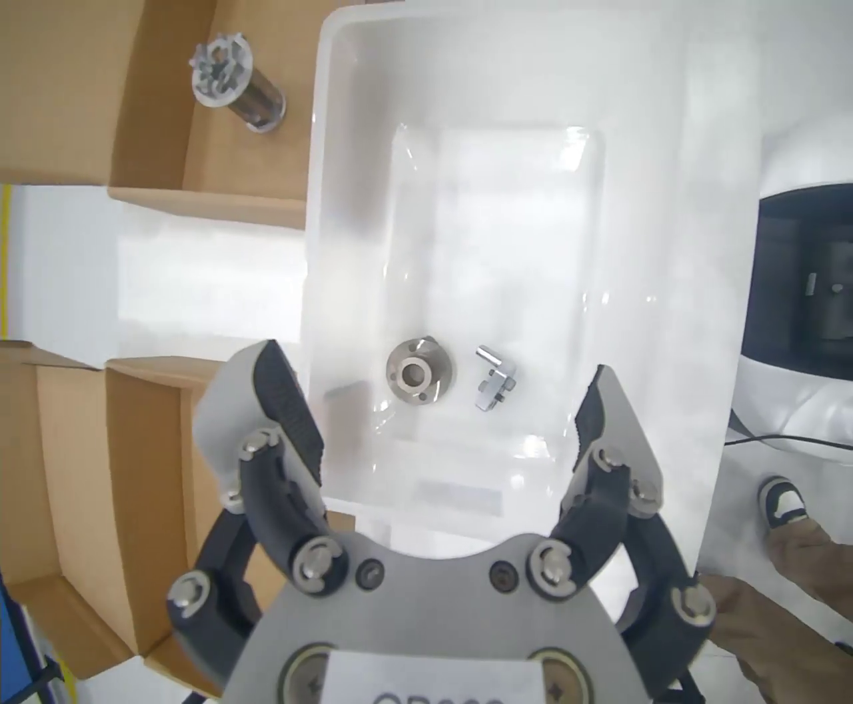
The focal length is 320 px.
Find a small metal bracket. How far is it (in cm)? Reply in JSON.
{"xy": [495, 385], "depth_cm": 24.9}
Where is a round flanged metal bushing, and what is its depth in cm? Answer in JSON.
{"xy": [421, 371], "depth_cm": 25.6}
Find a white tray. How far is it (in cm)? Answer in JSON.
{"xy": [346, 132], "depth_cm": 20.1}
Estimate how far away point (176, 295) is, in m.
0.309
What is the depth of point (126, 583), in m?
0.284
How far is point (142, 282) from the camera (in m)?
0.314
